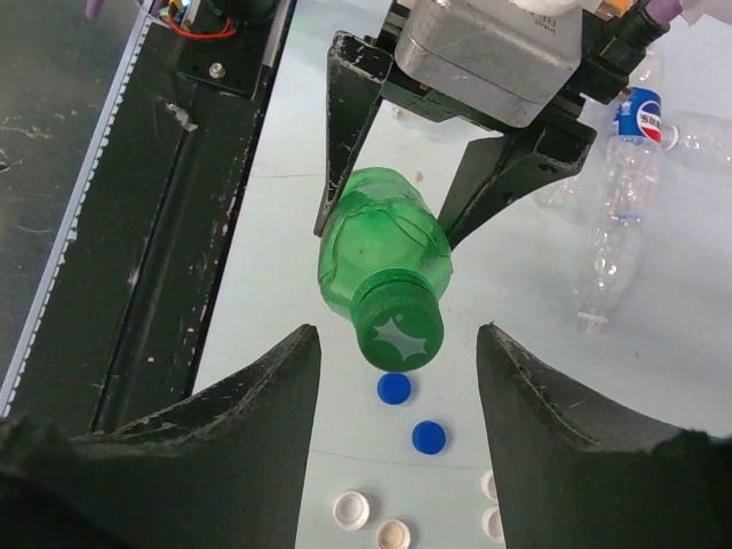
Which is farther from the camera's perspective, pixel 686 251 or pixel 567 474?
pixel 686 251

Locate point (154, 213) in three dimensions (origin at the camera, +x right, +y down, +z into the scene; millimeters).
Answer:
(-185, -54, 445)

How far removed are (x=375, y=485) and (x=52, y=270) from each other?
331mm

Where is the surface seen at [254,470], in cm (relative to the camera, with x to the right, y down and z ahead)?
(-1.9, 3.4, 8.6)

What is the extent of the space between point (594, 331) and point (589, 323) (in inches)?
0.57

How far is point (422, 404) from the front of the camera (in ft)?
1.54

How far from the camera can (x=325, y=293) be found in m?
0.21

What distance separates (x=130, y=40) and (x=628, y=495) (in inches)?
21.53

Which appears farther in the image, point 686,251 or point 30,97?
point 686,251

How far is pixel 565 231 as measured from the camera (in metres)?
0.55

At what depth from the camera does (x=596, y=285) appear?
1.650ft

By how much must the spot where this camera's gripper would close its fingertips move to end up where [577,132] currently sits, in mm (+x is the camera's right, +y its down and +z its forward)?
(68, -70, 26)

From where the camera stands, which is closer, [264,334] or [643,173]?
[264,334]

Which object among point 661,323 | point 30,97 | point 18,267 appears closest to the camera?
point 18,267

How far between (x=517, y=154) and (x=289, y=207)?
12.56 inches

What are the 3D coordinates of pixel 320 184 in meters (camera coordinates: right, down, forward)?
(-0.044, -0.089, 0.492)

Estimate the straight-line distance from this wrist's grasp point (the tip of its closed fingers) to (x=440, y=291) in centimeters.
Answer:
6.7

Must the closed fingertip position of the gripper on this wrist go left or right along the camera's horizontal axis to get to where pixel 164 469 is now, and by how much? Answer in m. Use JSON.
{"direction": "left", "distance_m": 0.032}

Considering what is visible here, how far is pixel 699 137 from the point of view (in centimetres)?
61.7

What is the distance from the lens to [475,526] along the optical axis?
0.46 meters

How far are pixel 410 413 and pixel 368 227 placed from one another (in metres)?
0.30

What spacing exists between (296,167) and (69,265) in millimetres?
214

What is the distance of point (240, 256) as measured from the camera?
45.9cm

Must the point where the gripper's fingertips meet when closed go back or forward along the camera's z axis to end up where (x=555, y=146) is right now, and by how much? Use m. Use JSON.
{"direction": "forward", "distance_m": 0.026}

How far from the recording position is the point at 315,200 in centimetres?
48.7

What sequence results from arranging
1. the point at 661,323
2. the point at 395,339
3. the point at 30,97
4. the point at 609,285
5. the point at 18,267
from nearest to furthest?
the point at 395,339
the point at 18,267
the point at 30,97
the point at 609,285
the point at 661,323

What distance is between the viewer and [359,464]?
44.6 centimetres
